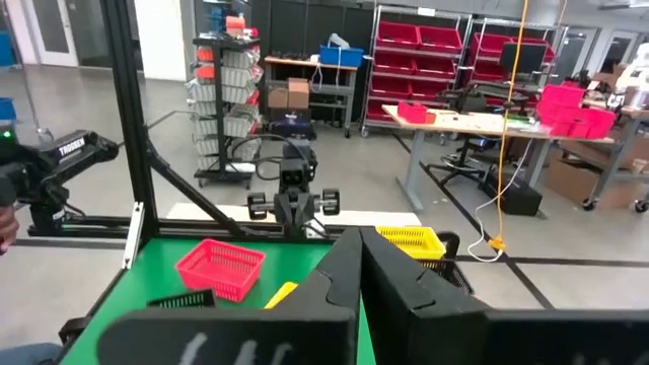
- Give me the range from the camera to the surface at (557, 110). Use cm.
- That's 242.0 centimetres.
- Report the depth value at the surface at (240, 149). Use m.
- The camera is 2.982 metres from the surface at (240, 149).
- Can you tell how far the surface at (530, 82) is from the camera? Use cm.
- I'd estimate 400.7 centimetres.
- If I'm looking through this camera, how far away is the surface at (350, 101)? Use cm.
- The depth is 427.5 centimetres.
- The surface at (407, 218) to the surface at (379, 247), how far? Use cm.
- ~94.7 centimetres
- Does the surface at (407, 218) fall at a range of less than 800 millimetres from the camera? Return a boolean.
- False
